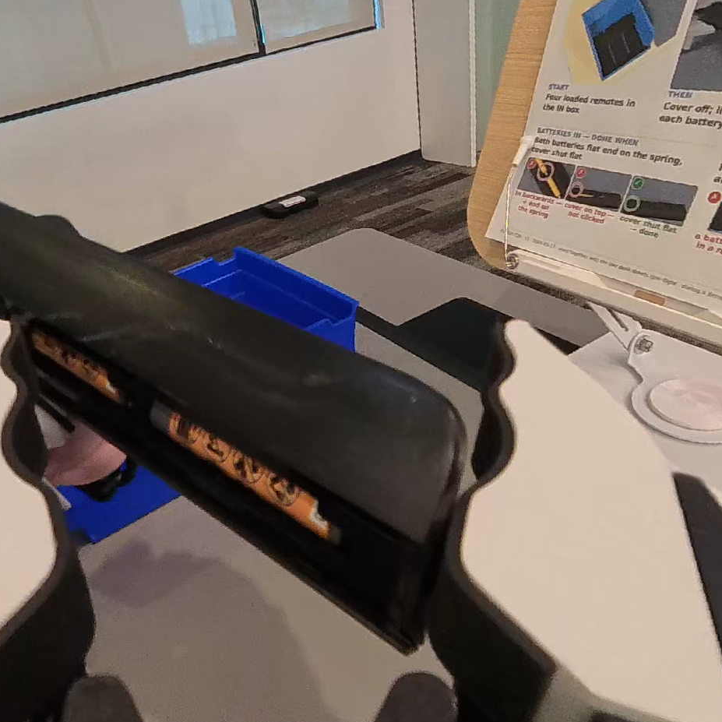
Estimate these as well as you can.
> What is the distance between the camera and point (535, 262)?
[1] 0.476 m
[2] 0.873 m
[1] 0.476 m
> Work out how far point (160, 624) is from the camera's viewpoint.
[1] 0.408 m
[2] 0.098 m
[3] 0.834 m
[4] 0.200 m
[1] 0.408 m
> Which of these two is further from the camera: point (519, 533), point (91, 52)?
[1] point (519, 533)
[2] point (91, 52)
[2] point (91, 52)
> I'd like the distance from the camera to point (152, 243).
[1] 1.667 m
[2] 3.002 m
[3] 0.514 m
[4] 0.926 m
[2] 3.002 m
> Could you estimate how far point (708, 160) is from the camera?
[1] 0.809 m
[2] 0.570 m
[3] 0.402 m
[3] 0.402 m
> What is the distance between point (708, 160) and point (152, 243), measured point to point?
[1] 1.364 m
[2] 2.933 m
[2] 2.933 m
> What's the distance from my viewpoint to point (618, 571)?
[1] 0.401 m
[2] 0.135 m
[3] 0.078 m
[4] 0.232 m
[3] 0.078 m
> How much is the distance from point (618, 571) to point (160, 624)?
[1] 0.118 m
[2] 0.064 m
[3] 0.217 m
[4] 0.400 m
[4] 0.400 m
